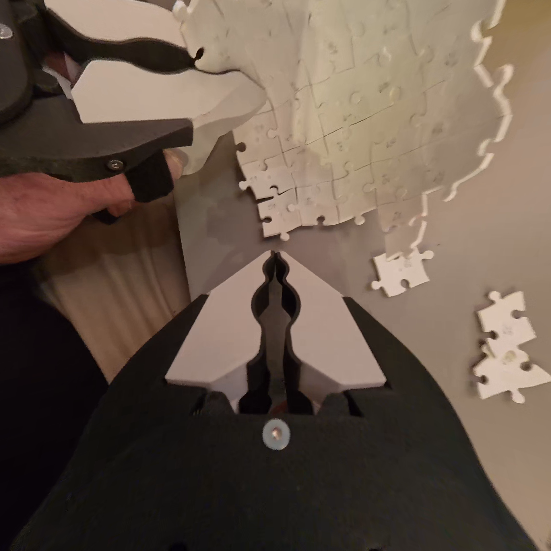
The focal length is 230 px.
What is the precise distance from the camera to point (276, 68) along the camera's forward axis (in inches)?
4.66

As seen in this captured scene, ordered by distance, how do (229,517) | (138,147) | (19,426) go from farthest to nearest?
(19,426), (138,147), (229,517)

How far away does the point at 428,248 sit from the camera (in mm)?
145

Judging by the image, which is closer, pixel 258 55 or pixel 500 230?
pixel 258 55

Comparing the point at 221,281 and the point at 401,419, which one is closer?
the point at 401,419

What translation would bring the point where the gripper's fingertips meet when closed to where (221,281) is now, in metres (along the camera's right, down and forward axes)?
(-0.037, 0.019, 0.005)

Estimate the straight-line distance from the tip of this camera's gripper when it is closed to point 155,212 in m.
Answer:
0.101

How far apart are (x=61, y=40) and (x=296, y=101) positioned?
10.7cm

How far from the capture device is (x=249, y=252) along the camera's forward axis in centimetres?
15.7

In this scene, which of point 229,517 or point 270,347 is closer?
point 229,517

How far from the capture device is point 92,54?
0.318 ft

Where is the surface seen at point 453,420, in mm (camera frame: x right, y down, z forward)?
(43, 35, 56)

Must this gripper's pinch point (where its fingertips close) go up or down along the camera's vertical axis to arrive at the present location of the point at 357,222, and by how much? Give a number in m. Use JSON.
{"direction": "up", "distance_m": 0.018}

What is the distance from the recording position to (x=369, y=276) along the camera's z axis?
0.484 feet

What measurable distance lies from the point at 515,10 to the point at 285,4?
0.571 feet

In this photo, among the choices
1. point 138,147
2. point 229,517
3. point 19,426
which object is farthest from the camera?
point 19,426

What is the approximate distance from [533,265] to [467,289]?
0.041m

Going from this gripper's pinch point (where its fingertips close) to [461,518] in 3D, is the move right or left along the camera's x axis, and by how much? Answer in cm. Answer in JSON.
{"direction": "right", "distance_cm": 3.1}

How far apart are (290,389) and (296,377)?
0.270 feet

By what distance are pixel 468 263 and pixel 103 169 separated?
0.644ft

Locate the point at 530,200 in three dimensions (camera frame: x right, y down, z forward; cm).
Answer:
(15.6, -4.6, 14.1)

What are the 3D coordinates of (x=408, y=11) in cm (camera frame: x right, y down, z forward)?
(4.9, -9.8, 8.6)

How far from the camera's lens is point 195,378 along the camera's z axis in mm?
65

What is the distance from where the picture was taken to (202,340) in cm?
7.5

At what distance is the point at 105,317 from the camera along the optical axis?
6.62 inches

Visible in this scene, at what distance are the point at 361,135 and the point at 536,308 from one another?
0.144 meters

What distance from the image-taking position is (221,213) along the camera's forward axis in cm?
16.1
